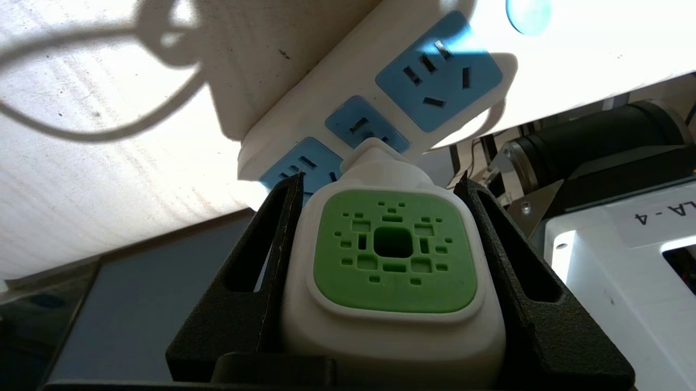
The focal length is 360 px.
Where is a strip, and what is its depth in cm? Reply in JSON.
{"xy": [381, 102], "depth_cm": 13.5}
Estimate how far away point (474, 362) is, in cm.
6.6
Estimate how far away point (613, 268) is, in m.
0.301
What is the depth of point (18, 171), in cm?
18.3
